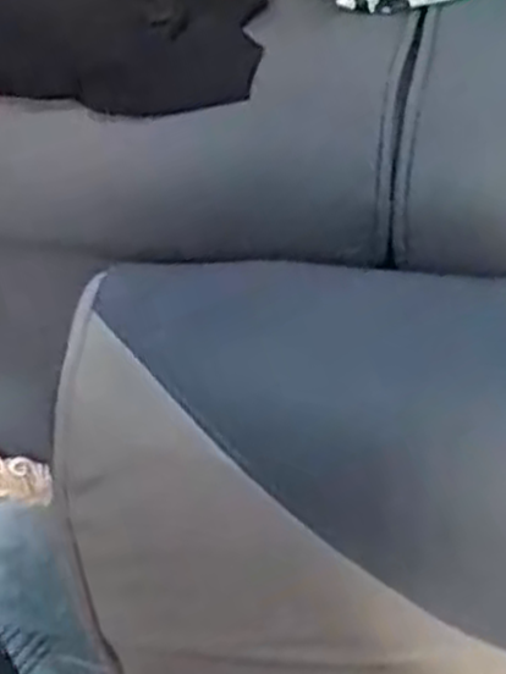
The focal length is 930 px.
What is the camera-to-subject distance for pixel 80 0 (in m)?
0.611

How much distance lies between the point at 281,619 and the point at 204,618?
0.148ft

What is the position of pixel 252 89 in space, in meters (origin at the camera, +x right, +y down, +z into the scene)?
(0.000, -0.149, 0.551)

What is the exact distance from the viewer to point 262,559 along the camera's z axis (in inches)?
19.87

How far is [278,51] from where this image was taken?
57.0cm

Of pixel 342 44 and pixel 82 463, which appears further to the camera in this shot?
pixel 342 44

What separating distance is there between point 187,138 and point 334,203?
0.323 ft

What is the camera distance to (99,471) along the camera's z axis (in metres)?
0.508

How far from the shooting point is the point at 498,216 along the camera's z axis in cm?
53.5

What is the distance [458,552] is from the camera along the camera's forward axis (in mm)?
489

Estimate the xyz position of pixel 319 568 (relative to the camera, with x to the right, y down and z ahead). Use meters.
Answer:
(0.035, 0.121, 0.498)

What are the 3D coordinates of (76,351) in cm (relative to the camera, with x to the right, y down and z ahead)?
(-10.1, 0.8, 53.2)

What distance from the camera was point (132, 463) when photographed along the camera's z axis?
1.643 ft

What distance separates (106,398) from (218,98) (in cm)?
18.9

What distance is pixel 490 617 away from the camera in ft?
1.623

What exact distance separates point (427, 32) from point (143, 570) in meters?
0.375

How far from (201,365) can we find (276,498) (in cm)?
8.3

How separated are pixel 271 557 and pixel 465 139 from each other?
0.266m

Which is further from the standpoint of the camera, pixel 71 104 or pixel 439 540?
pixel 71 104

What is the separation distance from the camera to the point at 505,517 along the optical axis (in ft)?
1.589

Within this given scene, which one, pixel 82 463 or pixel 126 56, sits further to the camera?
pixel 126 56
